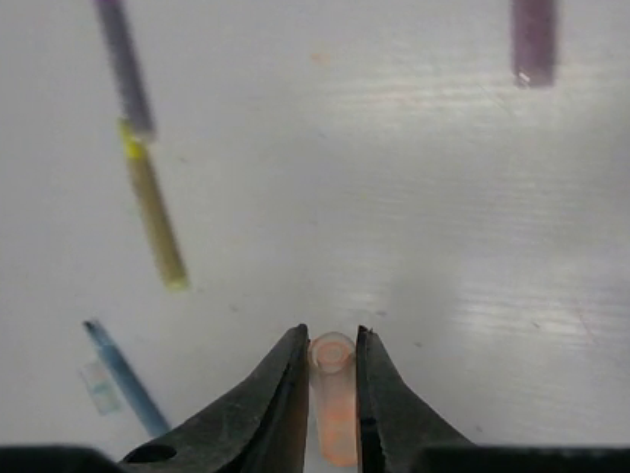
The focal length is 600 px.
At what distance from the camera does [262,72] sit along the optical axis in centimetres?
29.8

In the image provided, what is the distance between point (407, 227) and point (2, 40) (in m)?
0.340

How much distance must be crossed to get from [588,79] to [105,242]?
0.312 metres

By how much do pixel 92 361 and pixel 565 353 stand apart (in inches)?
13.49

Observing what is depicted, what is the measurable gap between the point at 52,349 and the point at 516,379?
0.374 m

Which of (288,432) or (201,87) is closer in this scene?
(288,432)

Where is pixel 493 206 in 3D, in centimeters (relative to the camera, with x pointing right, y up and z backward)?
(7.2, 1.2, -23.6)

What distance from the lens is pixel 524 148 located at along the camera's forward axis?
22.5 cm

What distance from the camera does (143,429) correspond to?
1.373 ft

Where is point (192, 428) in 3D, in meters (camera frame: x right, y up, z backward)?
(-0.018, -0.028, -0.088)

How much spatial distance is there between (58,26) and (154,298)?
0.182 metres

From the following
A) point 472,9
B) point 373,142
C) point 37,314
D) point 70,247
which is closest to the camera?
point 472,9

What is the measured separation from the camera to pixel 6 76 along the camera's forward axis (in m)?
0.444

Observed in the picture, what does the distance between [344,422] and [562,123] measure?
13.7 centimetres

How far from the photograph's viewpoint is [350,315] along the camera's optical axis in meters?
0.290

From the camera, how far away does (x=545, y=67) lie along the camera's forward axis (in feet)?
0.705

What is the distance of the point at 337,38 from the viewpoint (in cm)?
26.8

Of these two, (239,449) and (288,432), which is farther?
(288,432)

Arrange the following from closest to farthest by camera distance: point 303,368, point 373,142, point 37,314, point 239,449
point 239,449
point 303,368
point 373,142
point 37,314

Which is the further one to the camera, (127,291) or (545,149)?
(127,291)

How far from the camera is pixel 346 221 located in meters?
0.282

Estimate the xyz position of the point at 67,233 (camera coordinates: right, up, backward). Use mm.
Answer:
(-173, 2, -432)

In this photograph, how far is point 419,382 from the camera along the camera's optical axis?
0.890 feet
